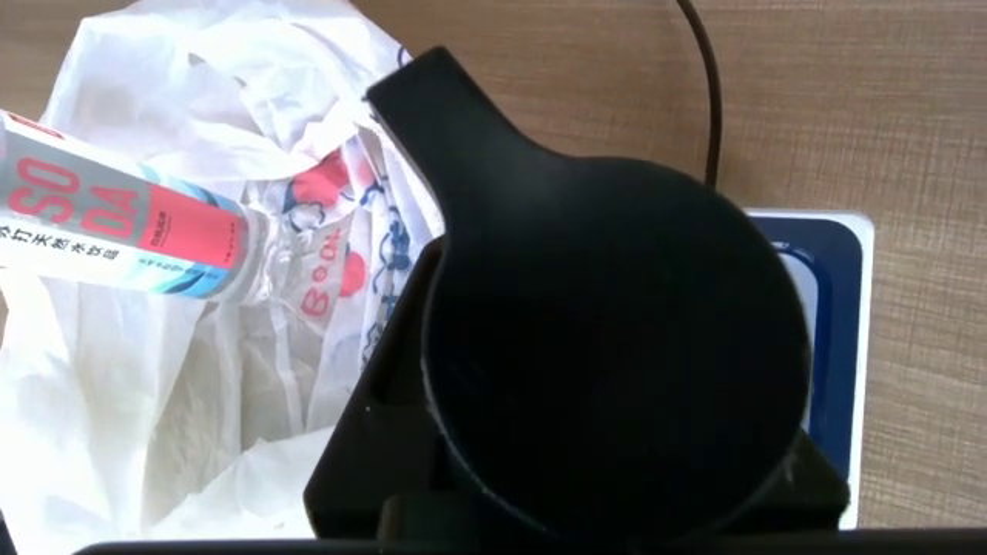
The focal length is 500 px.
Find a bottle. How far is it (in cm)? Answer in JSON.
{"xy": [108, 224], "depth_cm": 19.9}
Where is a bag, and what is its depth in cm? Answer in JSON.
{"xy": [173, 395], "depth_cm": 30.8}
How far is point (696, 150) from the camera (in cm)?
23.8
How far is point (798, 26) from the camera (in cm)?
24.2
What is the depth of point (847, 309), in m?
0.151
